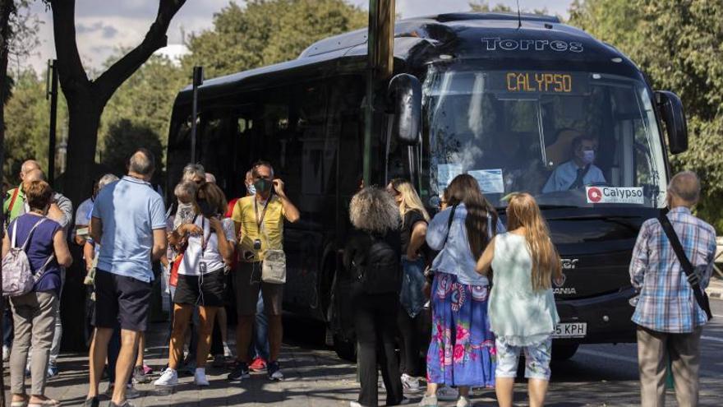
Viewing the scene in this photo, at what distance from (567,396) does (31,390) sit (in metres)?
4.44

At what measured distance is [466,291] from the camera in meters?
10.2

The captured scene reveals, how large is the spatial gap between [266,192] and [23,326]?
118 inches

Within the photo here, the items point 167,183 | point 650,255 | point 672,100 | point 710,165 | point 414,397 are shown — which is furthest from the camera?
point 710,165

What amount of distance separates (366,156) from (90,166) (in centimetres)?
379

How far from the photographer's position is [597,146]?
41.4ft

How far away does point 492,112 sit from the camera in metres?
12.6

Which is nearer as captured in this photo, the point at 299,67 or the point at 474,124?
the point at 474,124

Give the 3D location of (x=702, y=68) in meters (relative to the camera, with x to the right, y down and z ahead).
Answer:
(8.77, -3.47, 34.69)

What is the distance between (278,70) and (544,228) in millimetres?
8333

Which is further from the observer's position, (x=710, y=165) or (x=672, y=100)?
(x=710, y=165)

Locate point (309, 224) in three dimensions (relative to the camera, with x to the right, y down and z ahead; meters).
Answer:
(-0.58, 0.23, 15.01)

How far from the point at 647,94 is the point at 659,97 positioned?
164mm

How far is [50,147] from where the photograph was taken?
17719 mm

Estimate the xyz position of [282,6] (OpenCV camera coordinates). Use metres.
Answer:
(-4.22, -10.51, 71.81)

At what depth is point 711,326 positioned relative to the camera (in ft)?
62.7

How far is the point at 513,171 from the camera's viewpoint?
1239 centimetres

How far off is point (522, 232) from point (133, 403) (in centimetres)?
352

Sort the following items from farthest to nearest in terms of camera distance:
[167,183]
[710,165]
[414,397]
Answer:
[710,165] > [167,183] > [414,397]

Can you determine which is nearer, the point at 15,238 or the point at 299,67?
the point at 15,238

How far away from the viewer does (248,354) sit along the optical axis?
1270cm

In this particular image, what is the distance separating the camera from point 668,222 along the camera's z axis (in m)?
8.52

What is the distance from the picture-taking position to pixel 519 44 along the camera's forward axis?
13000 mm
